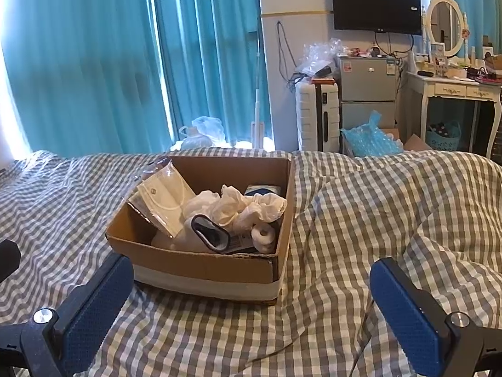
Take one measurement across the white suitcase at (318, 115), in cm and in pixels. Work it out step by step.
True span ~ 28.6 cm
Edge pixels: (297, 117), (339, 115)
Apparent span = sqrt((339 - 297)**2 + (117 - 115)**2) = 42 px
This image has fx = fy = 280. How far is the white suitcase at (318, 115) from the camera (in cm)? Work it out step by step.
Distance from the camera = focal length * true span / apparent span = 280 * 28.6 / 42 = 190.7 cm
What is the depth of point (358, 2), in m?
1.71
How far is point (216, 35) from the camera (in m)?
2.09
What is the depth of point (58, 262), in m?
0.39
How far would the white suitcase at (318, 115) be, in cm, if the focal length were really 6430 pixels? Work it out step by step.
Distance from the camera = focal length * true span / apparent span = 6430 * 28.6 / 42 = 4378.5 cm
